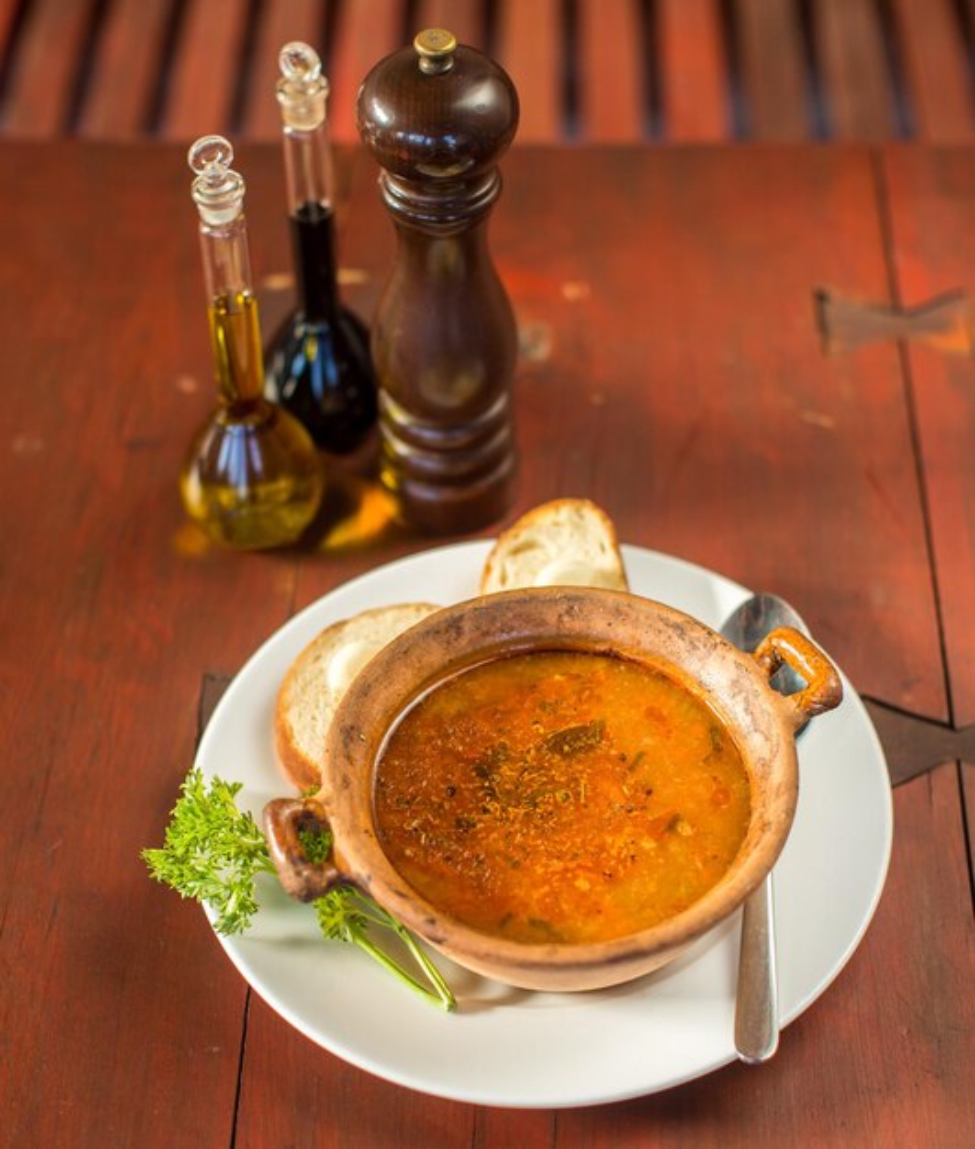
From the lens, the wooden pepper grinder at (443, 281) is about 105.9 cm away.
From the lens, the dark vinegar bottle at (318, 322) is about 116.9 cm away.
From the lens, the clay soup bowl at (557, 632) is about 98.2 cm away.
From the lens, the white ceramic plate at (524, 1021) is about 92.2 cm away.
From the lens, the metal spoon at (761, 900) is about 94.4 cm away.
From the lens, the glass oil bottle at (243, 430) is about 110.7 cm away.
